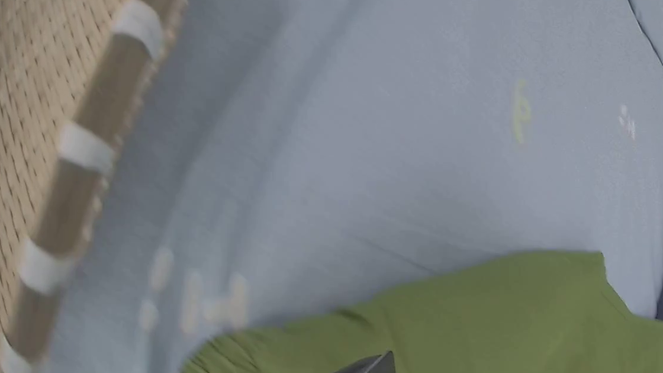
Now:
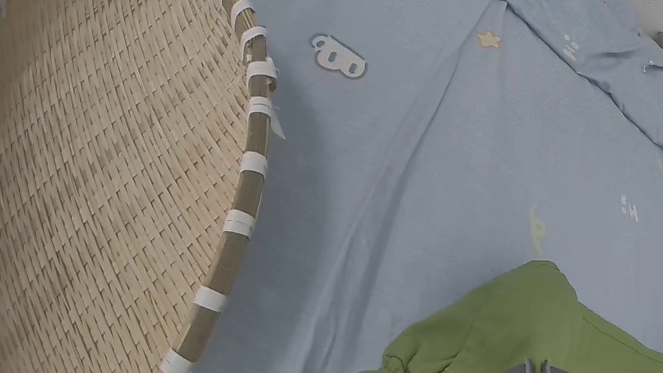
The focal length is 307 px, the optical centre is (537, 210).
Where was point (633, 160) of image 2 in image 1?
[639, 73]
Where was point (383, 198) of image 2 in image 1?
[325, 20]
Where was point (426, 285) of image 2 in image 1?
[363, 142]
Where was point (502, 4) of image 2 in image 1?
out of view
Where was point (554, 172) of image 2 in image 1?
[553, 52]
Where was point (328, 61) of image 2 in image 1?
out of view
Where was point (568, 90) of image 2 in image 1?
out of view
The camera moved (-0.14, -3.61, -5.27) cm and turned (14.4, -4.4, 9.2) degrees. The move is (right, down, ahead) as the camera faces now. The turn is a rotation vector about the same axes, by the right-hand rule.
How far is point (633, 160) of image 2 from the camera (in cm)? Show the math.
Same point in image 1: (639, 73)
Lens distortion: too large to triangulate
Depth by eye ≈ 51.7 cm
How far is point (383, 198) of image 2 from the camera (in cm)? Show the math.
Same point in image 1: (325, 20)
Lens distortion: too large to triangulate
Depth by eye ≈ 20.0 cm
